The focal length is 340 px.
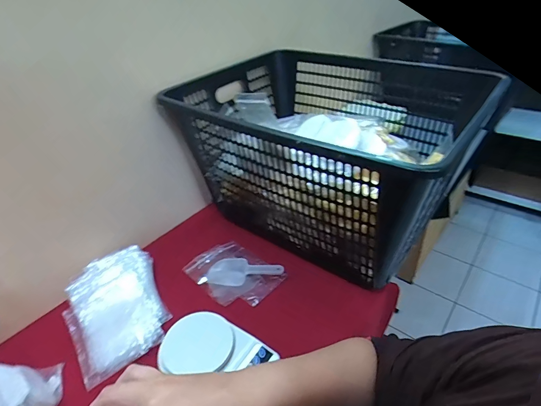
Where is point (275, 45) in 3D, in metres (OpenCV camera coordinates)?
(0.017, -0.540, 1.158)

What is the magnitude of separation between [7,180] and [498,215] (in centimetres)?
249.4

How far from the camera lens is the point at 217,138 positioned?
629 mm

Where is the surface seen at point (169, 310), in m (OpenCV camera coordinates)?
(-0.194, 0.206, 0.651)

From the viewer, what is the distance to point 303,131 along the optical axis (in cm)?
64.2

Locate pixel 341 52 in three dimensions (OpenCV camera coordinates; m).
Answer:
(0.186, -0.393, 0.883)

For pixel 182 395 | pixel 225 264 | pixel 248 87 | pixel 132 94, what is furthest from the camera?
pixel 248 87

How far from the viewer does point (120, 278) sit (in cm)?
63.6

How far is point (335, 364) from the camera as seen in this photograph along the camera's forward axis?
36.0 cm

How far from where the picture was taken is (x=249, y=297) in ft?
2.17

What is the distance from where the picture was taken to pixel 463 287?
5.776 ft

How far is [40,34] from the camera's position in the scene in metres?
0.62

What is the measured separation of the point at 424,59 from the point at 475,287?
4.589 feet

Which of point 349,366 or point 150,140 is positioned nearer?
point 349,366

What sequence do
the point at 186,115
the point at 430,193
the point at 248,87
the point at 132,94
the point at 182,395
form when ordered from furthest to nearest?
the point at 248,87 > the point at 132,94 > the point at 186,115 > the point at 430,193 > the point at 182,395

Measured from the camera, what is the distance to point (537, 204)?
2.15 metres

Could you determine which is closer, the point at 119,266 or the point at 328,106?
the point at 119,266

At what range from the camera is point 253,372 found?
0.983ft

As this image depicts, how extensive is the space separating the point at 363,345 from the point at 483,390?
0.615 feet

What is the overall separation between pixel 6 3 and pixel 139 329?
0.61m

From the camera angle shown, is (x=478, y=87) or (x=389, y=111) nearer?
(x=478, y=87)

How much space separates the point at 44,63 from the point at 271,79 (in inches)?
20.98

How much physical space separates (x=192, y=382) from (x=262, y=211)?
44.1 cm
